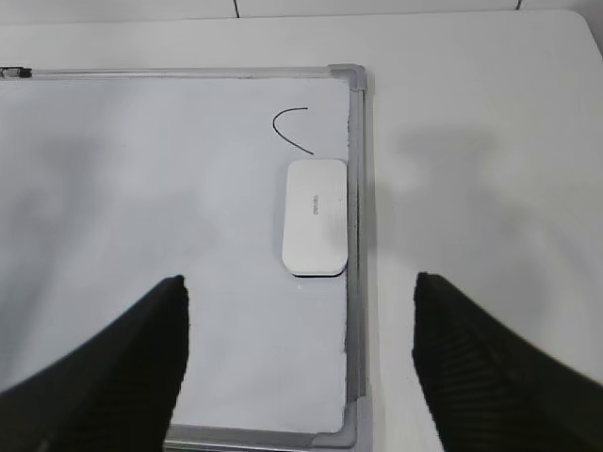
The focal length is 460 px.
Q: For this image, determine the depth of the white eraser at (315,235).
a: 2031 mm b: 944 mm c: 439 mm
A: c
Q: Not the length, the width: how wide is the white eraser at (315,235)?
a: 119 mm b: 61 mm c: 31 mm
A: b
